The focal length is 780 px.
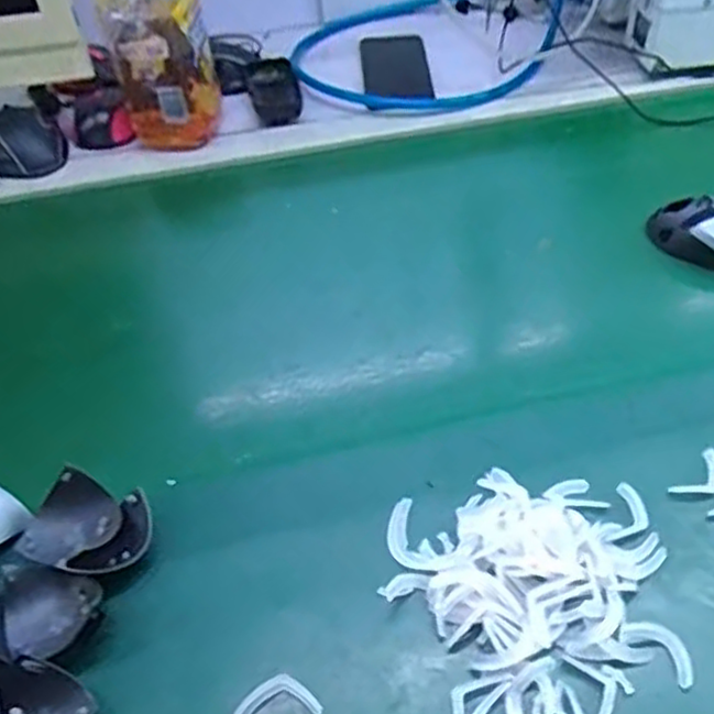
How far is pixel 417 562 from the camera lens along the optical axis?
452 mm

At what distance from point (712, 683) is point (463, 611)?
0.14 metres

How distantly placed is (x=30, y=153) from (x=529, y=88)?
0.53 m

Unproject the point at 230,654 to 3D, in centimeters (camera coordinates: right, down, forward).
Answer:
(-7.2, 17.1, 43.7)

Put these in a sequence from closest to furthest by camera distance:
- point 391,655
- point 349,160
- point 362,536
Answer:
point 391,655 < point 362,536 < point 349,160

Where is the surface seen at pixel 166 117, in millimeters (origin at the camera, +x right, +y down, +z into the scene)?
(-175, -221, 778)

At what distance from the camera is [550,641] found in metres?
0.41

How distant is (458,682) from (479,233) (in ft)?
1.69

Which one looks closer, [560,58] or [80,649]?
[80,649]

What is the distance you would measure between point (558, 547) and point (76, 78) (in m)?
0.70

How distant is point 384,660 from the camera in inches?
16.57

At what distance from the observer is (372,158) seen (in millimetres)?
778

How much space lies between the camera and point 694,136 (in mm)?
823

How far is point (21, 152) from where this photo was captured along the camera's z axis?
84.6 centimetres

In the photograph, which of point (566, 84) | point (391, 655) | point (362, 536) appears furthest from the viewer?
point (566, 84)

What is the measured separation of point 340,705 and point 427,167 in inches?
21.38

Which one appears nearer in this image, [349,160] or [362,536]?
[362,536]

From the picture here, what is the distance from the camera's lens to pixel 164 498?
527 millimetres

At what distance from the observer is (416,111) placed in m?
0.83

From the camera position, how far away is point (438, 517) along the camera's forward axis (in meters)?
0.48

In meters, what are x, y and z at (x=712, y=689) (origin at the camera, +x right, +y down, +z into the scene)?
(0.195, 0.182, 0.392)

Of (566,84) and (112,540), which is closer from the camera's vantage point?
(112,540)

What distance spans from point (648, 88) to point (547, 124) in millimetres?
127
